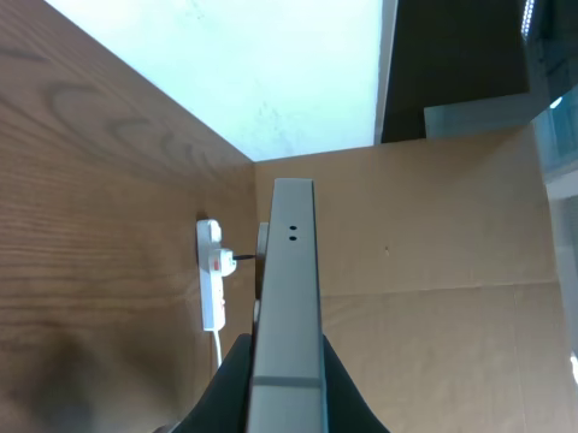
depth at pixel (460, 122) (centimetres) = 106.6
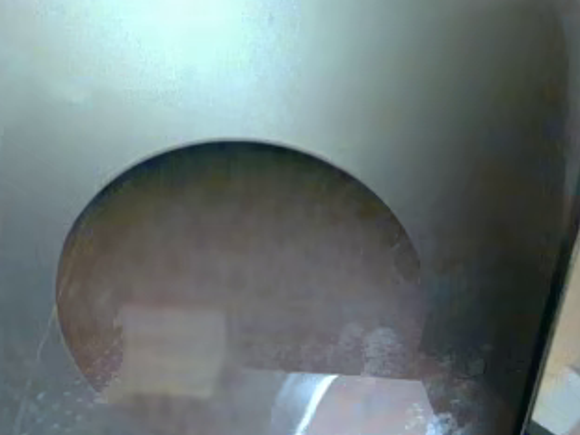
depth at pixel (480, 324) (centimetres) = 8.3
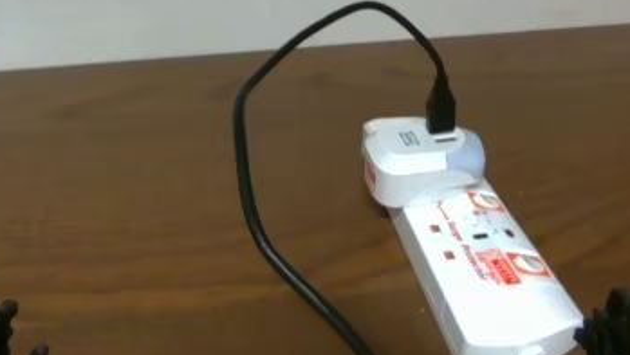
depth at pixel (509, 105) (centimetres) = 50.8
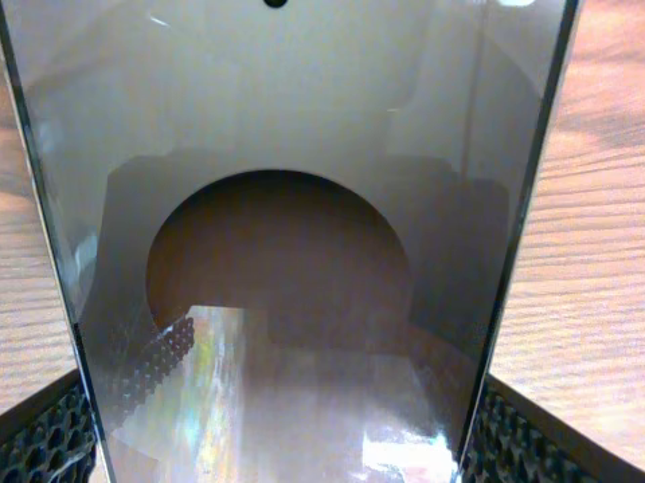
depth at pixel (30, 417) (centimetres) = 6.8
